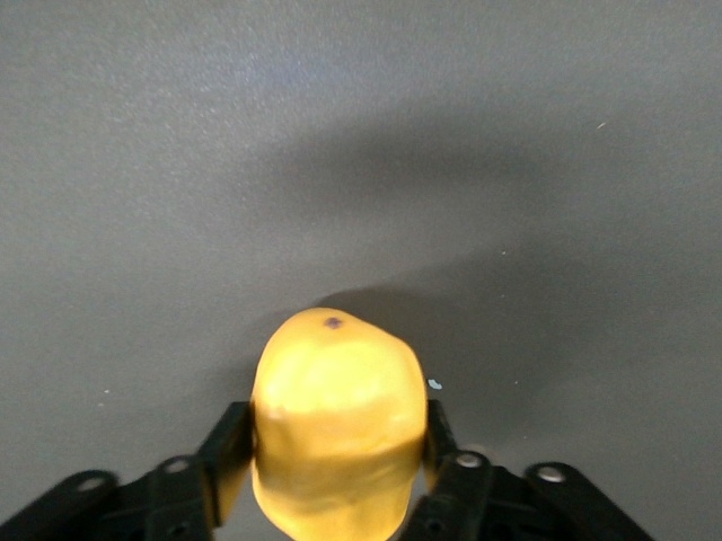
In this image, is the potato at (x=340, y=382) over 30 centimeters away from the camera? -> no
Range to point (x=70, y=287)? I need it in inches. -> about 6.5 inches
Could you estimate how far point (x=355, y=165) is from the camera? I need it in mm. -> about 153 millimeters
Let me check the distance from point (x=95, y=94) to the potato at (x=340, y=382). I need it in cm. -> about 12.5 centimeters
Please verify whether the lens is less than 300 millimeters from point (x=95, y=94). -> yes
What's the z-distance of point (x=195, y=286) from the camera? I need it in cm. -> about 16.5 centimeters
